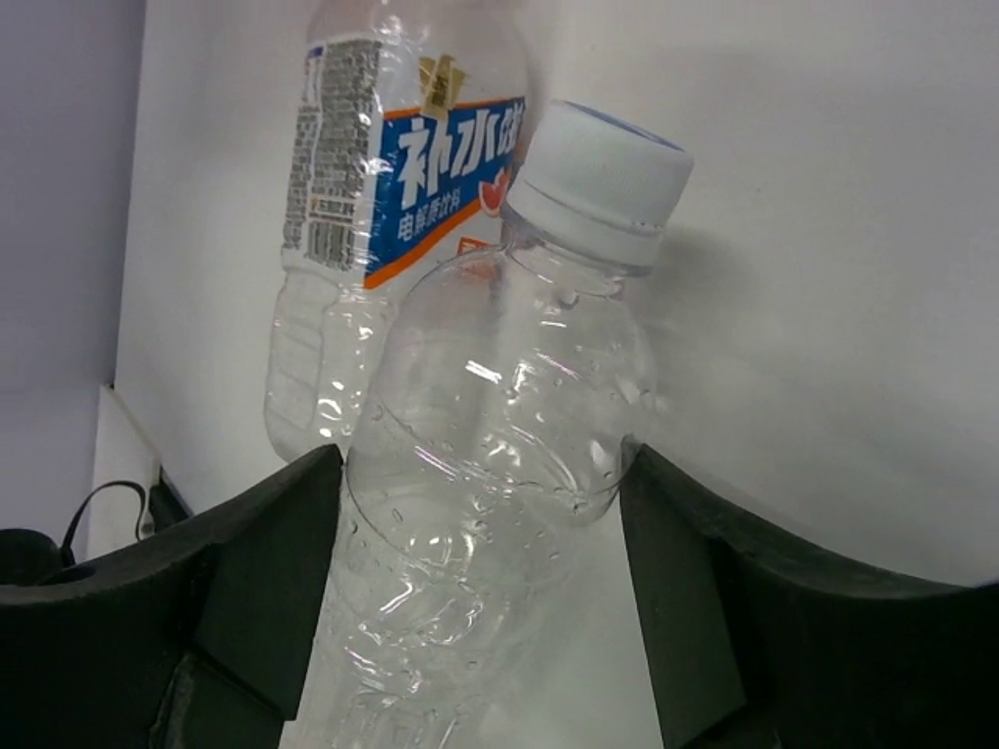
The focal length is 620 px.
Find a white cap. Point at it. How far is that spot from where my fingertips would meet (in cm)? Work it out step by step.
Where the fingertips would meet: pixel (480, 459), depth ≈ 14.9 cm
White cap: pixel (601, 183), depth ≈ 11.5 cm
Forward = object depth − fingertip depth = 11.5 − 14.9 = -3.4 cm
Right of the fingertips ≈ 2.4 cm
Down from the fingertips ≈ -5.6 cm
Total distance = √(forward² + right² + down²) = √((-3.4)² + 2.4² + (-5.6)²) = 7.0 cm
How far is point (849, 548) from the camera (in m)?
0.14
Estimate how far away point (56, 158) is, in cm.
53.2
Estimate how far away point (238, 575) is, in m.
0.09
